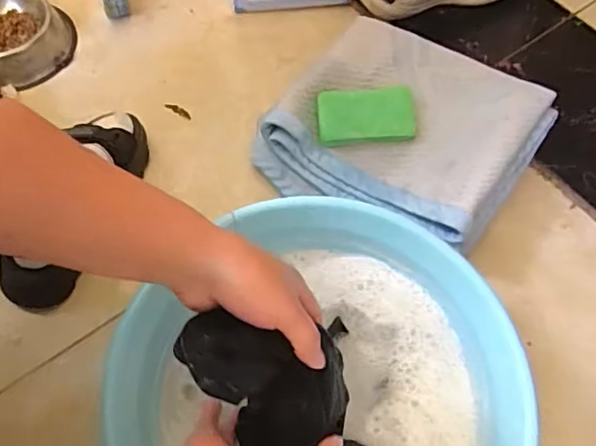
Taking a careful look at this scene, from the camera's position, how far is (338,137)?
655mm

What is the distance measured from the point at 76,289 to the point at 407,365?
0.371m

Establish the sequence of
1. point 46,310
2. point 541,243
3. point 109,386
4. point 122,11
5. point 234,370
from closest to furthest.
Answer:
point 234,370 < point 109,386 < point 46,310 < point 541,243 < point 122,11

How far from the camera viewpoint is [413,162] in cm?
65.7

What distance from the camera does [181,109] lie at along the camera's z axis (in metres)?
0.739

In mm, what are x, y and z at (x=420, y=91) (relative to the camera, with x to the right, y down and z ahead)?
(153, -165, 694)

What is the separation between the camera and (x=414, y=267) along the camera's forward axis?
1.768 ft

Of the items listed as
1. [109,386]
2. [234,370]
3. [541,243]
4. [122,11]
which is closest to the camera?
[234,370]

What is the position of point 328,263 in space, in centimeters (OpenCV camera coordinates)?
(3.0, 4.1, 55.8)

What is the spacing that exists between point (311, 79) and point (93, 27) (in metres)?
0.355

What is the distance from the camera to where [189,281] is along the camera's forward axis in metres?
0.329

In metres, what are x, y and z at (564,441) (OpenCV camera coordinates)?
(0.270, 0.222, 0.568)

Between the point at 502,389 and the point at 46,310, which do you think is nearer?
the point at 502,389

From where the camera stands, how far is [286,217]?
541mm

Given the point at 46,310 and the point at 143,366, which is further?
the point at 46,310

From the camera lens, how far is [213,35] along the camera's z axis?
79.6cm

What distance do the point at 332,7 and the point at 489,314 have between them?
0.547m

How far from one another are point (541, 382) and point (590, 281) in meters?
0.141

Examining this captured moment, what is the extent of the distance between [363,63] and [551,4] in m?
0.360

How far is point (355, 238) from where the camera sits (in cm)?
54.5

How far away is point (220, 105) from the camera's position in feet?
2.439

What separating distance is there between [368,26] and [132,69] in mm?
329

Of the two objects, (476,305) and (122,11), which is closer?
(476,305)
